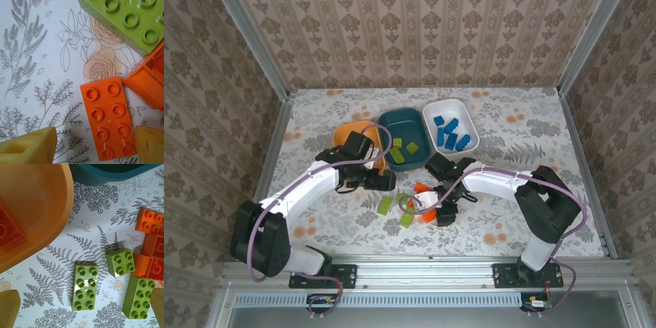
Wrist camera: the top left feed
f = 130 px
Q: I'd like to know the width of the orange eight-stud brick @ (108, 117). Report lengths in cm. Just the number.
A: 3.1
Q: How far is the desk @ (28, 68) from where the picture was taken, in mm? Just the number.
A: 114
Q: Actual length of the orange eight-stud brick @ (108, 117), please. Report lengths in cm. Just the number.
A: 6.3
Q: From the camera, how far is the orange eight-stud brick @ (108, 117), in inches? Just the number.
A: 4.0
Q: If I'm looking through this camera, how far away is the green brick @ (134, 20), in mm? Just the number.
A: 85
